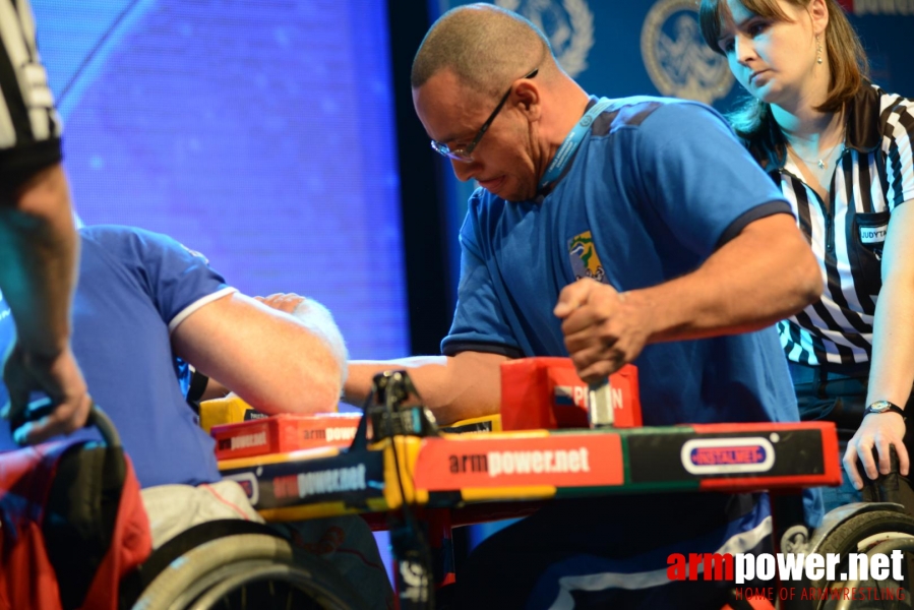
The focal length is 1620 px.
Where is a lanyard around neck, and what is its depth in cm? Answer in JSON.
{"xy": [571, 144], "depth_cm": 202.1}
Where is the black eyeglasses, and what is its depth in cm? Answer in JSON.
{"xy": [479, 133], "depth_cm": 203.5}
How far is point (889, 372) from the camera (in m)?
2.252
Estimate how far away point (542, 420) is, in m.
1.661
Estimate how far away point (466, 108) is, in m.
2.028
